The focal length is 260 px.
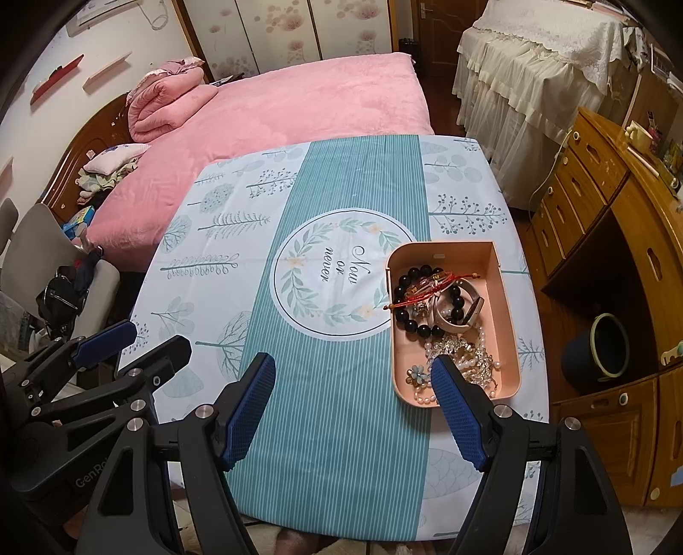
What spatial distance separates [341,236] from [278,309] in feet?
0.439

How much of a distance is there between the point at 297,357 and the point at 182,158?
111.1cm

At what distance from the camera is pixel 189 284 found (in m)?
0.366

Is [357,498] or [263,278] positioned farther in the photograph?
[263,278]

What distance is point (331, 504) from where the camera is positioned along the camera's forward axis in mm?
211

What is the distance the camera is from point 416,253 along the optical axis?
29.6 cm

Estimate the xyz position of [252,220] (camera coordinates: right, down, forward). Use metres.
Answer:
(-0.169, -0.122, 0.409)

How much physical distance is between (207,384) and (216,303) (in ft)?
0.385

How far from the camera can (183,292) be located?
361 millimetres

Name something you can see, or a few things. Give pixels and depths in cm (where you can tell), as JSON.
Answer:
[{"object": "pale watch band", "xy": [470, 314]}, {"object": "pink bed", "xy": [299, 107], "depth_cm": 88.8}, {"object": "wooden desk", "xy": [619, 239]}, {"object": "black bead bracelet", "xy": [427, 329]}, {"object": "open pink tray", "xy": [508, 325], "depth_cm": 23.7}]

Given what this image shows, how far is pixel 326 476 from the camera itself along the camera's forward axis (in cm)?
22.8

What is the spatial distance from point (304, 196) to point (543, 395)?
45.6cm

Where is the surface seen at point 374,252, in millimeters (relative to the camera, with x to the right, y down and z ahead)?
(30, -52, 344)

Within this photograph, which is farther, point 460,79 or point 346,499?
point 460,79

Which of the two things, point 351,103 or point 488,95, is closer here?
point 351,103

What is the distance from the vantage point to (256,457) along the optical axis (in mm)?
242

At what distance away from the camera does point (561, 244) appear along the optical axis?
0.779m

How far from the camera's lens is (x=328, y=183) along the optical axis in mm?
422
